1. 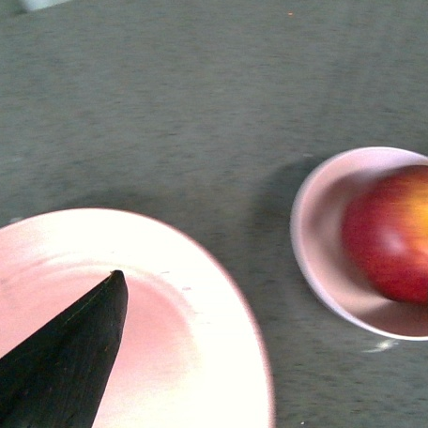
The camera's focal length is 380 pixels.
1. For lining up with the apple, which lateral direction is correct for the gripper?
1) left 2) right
2)
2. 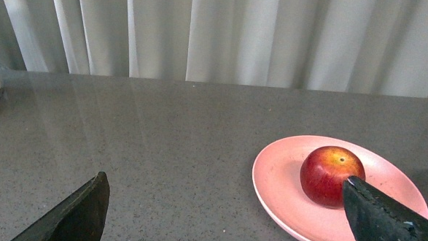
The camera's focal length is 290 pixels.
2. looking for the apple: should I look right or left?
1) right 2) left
1)
